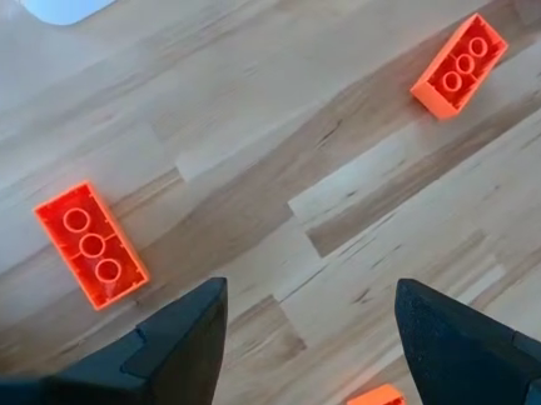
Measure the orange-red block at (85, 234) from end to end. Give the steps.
Physical size ≈ 6.4 cm
Endpoints: (61, 195), (124, 295)
Size in pixels = √((124 - 61)² + (295 - 195)²) = 118 px
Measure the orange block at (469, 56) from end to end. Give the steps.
Physical size ≈ 7.1 cm
Endpoints: (428, 109), (492, 28)
Size in pixels = √((492 - 428)² + (109 - 28)²) = 103 px
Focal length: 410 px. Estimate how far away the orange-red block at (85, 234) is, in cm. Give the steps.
Distance = focal length × physical size / size in pixels = 410 × 6.4 / 118 = 22.2 cm
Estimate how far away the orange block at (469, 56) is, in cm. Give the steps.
Distance = focal length × physical size / size in pixels = 410 × 7.1 / 103 = 28.3 cm
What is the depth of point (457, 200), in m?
0.29
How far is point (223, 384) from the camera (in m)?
0.26
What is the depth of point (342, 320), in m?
0.27
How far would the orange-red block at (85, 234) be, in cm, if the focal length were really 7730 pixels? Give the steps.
Distance = focal length × physical size / size in pixels = 7730 × 6.4 / 118 = 419.3 cm
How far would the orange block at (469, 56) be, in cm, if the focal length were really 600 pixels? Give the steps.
Distance = focal length × physical size / size in pixels = 600 × 7.1 / 103 = 41.4 cm
